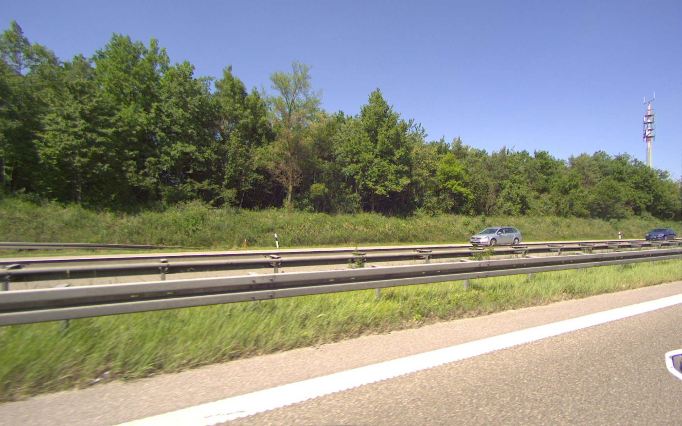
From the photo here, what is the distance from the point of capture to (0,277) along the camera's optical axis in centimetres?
520

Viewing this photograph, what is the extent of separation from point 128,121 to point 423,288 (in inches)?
1088

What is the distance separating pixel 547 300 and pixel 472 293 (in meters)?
1.40

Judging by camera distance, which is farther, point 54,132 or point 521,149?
point 521,149

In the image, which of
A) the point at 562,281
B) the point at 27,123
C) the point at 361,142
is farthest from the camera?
the point at 361,142

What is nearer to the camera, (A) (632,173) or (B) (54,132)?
(B) (54,132)

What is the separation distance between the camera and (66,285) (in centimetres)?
754

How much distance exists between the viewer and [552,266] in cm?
737

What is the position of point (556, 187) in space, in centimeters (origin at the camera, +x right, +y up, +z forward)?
(3958, 502, 6520)

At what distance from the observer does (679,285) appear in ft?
26.1

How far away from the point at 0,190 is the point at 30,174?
399cm

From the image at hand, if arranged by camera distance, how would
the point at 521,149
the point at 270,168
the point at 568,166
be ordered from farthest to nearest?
the point at 568,166, the point at 521,149, the point at 270,168

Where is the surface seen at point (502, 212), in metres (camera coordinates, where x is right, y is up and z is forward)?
(22.02, 0.45, 48.45)

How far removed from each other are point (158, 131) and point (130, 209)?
10598mm

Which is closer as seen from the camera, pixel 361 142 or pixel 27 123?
pixel 27 123

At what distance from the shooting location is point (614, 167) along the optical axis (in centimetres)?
7390

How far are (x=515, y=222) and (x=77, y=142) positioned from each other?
150 ft

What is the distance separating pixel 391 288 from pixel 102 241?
19.6 m

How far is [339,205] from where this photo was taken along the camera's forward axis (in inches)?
1417

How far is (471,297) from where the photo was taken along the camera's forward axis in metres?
5.82

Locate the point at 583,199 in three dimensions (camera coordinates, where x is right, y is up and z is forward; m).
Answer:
(40.61, 2.62, 59.22)

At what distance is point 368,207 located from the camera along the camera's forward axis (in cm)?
4024

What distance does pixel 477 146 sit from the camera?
68.2 m
